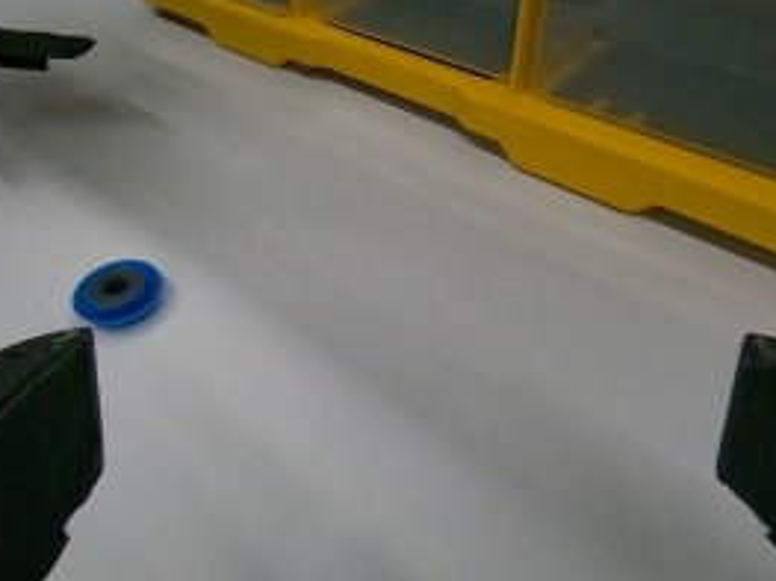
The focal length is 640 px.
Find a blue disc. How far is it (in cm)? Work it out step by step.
Pixel: (116, 293)
Edges: (73, 305), (159, 283)
Size in the image = sqrt((159 - 73)^2 + (305 - 283)^2) = 89 px
True size: about 2.8 cm
Distance = focal length * true size / size in the image = 640 * 2.8 / 89 = 20.1 cm
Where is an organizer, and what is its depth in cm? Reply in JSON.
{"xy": [724, 87], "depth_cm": 20.2}
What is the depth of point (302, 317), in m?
0.21
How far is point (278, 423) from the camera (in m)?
0.18
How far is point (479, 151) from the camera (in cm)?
26.5
